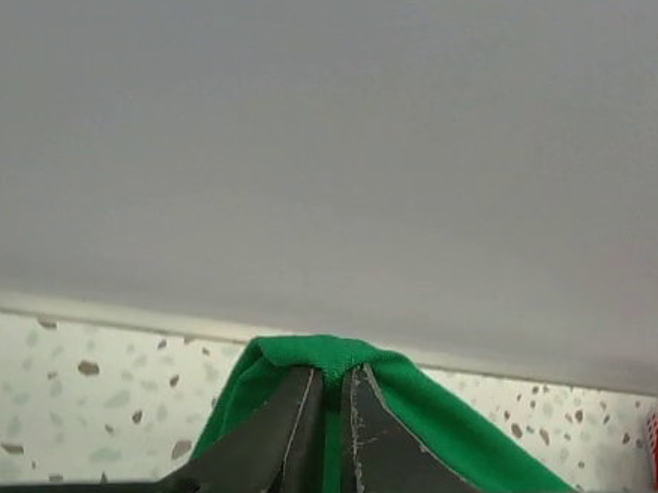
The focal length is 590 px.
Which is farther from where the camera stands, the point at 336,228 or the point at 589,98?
the point at 336,228

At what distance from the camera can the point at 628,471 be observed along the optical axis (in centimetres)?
69.9

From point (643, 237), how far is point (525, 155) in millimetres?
190

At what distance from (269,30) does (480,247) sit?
29.8 centimetres

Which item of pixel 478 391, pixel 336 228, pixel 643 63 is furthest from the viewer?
pixel 478 391

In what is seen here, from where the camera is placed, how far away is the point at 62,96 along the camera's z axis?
1.421ft

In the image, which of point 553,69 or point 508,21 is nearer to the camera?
point 508,21

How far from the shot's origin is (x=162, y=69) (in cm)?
41.9

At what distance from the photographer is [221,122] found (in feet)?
1.49

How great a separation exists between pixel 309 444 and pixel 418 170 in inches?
16.64

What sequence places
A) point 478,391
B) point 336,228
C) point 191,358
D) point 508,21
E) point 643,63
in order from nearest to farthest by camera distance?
1. point 508,21
2. point 643,63
3. point 336,228
4. point 191,358
5. point 478,391

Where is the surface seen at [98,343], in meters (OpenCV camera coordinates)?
(-0.219, 0.093, 0.567)

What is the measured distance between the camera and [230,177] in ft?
1.62

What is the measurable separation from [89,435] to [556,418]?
21.15 inches

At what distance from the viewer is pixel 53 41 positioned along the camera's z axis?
0.40 metres

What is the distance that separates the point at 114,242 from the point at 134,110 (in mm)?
152

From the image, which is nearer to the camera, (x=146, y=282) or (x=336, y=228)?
(x=336, y=228)

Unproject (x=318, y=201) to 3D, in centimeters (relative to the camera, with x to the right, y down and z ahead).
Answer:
(-0.8, -3.9, 52.0)

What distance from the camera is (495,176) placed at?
504mm

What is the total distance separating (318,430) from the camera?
0.09 meters

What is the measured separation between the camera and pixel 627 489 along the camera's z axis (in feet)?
2.23

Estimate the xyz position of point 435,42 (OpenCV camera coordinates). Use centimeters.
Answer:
(7.5, -14.2, 40.9)

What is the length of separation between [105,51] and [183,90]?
56 millimetres
